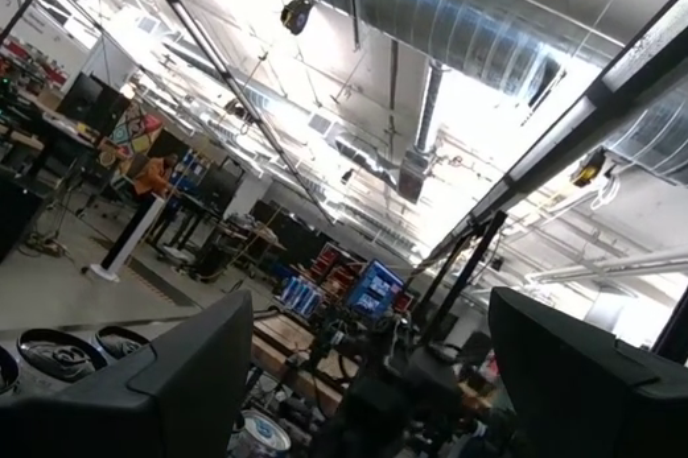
I want to know how far the silver beverage can located at <58, 358> is from the camera.
=> 9.8 inches
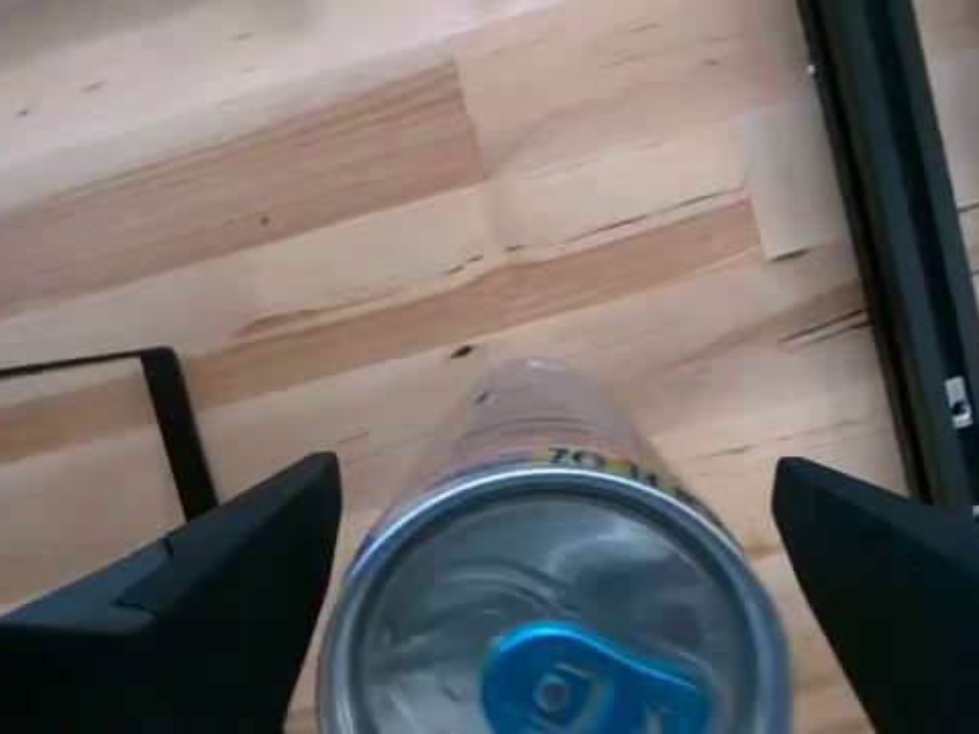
I want to know how far the silver beverage can located at <551, 610> is from the camera.
=> 2.9 inches
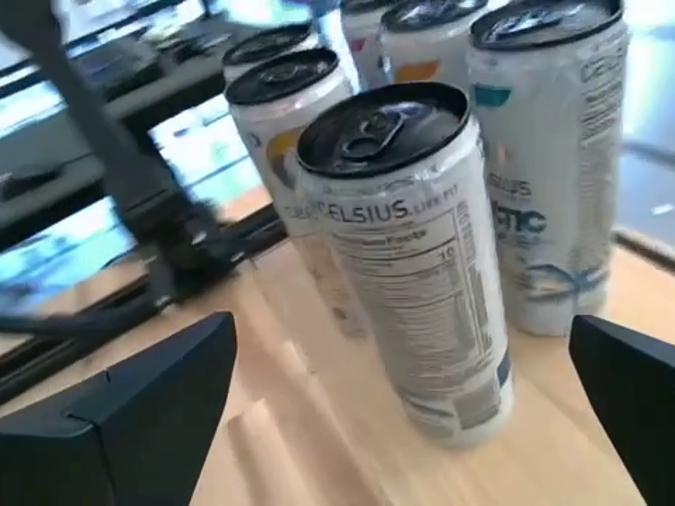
I want to know how far the silver beverage can located at <267, 44> is from the camera.
=> 9.5 inches
